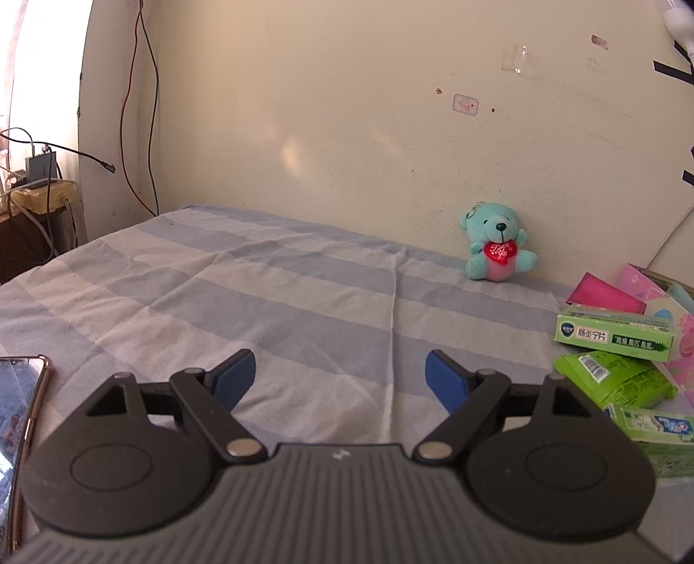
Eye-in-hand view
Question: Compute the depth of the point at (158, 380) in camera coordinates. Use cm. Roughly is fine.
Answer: approx. 17 centimetres

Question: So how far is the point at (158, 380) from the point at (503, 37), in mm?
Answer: approx. 528 millimetres

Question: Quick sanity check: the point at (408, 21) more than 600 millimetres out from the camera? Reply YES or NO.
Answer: NO

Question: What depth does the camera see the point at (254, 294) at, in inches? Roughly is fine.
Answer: approx. 11 inches

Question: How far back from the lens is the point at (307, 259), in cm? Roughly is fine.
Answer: approx. 36 centimetres

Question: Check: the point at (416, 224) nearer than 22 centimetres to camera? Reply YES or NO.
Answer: NO

